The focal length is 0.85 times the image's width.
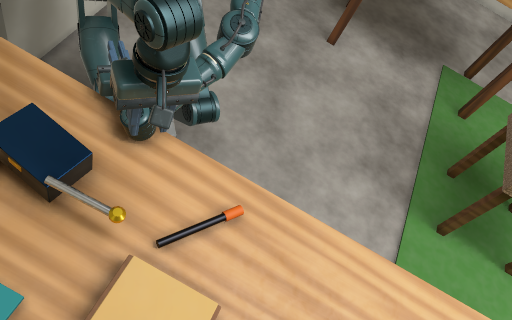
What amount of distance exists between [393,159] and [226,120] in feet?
2.786

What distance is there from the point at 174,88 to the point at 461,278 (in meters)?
1.751

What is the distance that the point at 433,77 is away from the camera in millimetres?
2609

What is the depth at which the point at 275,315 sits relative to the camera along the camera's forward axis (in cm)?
79.5

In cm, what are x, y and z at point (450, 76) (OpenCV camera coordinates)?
(117.6, -50.5, 264.4)

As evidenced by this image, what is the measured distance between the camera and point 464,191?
2.166 m

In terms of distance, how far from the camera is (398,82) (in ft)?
8.131

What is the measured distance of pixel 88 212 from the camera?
0.785m

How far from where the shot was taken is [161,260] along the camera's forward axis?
2.564 feet

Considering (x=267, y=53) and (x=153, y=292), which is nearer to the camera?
(x=153, y=292)

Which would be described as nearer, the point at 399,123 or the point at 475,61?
the point at 399,123

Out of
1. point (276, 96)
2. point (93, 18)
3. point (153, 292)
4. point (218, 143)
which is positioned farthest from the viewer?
point (276, 96)

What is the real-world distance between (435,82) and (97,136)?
2242 millimetres

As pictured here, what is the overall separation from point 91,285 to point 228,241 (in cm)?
25.4

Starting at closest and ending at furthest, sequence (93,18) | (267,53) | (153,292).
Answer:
(153,292)
(93,18)
(267,53)

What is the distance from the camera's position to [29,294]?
0.688 meters

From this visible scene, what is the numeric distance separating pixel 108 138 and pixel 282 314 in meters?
0.479

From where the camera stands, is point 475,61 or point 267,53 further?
point 475,61

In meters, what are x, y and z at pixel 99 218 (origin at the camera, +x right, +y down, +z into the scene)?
(-0.281, 0.105, 0.786)

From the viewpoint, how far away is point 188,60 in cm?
55.0

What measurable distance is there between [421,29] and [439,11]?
33.2 centimetres

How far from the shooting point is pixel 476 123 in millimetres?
2483

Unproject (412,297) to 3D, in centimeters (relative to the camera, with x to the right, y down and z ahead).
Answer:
(32.4, 28.4, 90.5)
